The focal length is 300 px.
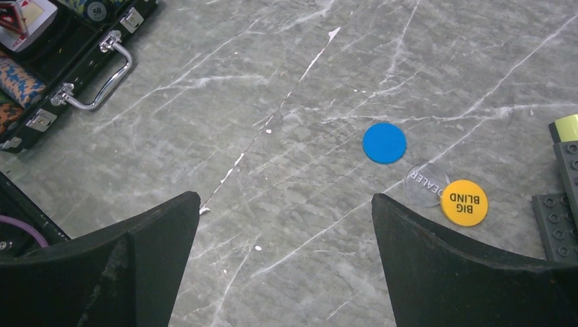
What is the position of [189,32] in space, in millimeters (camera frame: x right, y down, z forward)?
(-145, -192, 436)

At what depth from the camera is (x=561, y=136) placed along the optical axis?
319mm

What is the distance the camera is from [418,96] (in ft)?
1.201

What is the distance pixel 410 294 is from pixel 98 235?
0.102 m

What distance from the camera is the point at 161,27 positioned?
0.445m

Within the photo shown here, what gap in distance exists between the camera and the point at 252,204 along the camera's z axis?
0.359 meters

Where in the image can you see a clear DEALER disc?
(421, 182)

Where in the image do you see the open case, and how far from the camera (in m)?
[80, 49], 0.402 m

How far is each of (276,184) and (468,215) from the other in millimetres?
216

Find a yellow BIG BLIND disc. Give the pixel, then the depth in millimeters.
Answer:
[464, 202], 320 millimeters

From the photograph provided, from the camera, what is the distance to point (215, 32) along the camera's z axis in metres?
0.430

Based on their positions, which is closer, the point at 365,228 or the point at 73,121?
the point at 365,228

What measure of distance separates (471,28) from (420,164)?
0.659 ft

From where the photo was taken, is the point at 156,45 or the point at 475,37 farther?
the point at 156,45

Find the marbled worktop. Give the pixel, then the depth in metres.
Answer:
[294,80], 0.394 metres

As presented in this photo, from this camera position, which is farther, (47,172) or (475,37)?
(47,172)

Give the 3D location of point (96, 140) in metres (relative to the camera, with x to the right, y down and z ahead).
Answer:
(-0.263, -0.031, 0.410)

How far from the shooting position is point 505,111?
0.347m

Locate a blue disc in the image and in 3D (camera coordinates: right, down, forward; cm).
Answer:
(384,143), at (11.3, -2.4, 35.2)

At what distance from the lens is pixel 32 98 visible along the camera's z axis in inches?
15.28

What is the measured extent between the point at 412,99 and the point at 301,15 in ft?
0.637

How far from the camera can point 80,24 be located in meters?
0.451
